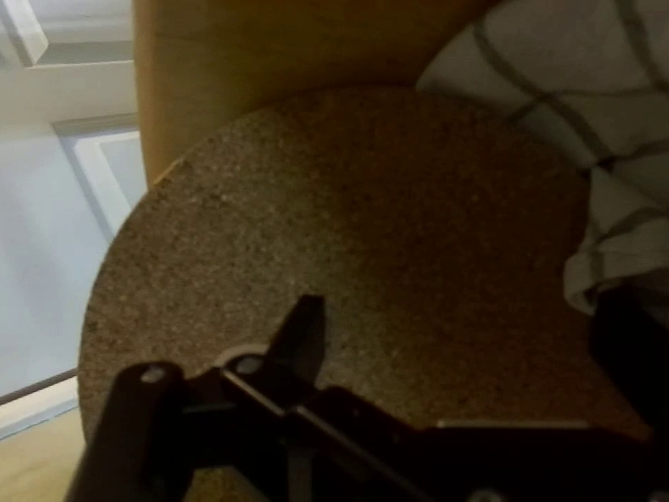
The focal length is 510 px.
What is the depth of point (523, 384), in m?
0.157
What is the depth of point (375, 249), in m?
0.156
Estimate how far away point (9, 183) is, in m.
0.637
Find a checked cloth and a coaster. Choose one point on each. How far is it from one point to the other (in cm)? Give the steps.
Checked cloth: at (667, 118), depth ≈ 13.3 cm
Coaster: at (395, 251), depth ≈ 15.6 cm
Difference in the image plane ≈ 7.7 cm
Depth difference = 15.6 − 13.3 = 2.3 cm
Distance = √(difference in the image plane² + depth difference²) = √(7.7² + 2.3²) = 8.0 cm
